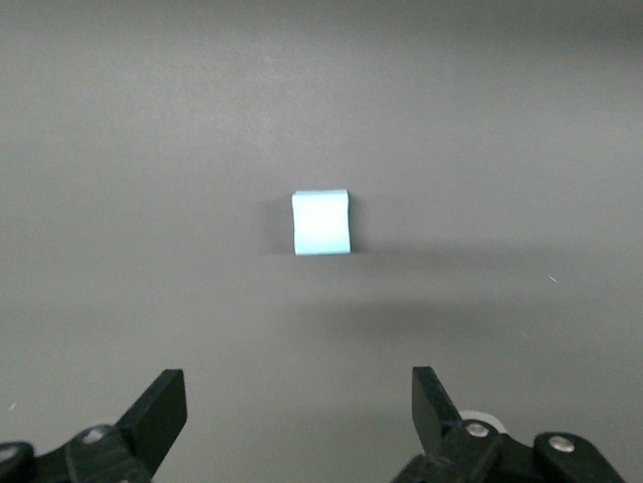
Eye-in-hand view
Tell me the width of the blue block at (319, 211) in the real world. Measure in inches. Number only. 2.2
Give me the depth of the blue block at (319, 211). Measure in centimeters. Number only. 40.4
